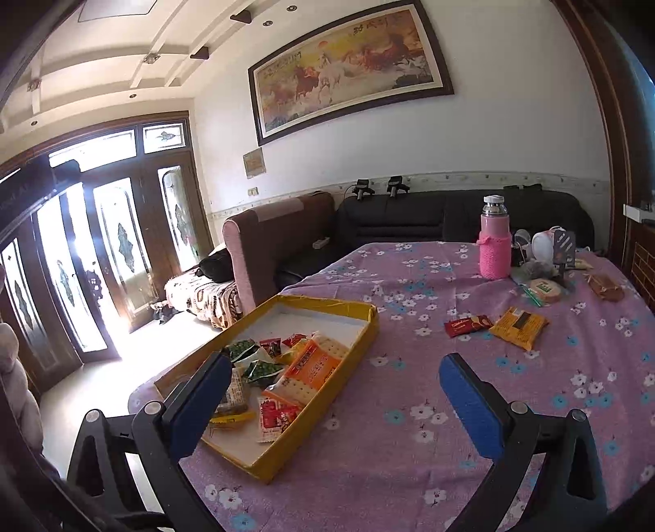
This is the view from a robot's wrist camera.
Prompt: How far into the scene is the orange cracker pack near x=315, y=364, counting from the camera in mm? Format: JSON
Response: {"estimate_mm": 308}

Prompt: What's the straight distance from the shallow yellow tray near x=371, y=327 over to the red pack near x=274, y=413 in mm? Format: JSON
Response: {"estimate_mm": 189}

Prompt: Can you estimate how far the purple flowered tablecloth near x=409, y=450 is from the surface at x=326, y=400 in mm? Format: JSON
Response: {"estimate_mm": 114}

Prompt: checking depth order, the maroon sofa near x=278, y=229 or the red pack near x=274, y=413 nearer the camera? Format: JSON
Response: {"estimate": "red pack"}

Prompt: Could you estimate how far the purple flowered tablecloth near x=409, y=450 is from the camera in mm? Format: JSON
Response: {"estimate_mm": 207}

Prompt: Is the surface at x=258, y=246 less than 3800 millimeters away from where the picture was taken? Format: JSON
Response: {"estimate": true}

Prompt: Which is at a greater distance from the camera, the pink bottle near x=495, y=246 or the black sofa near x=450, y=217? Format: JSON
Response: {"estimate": "black sofa"}

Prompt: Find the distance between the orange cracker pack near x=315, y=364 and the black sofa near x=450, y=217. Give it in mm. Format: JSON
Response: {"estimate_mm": 1456}

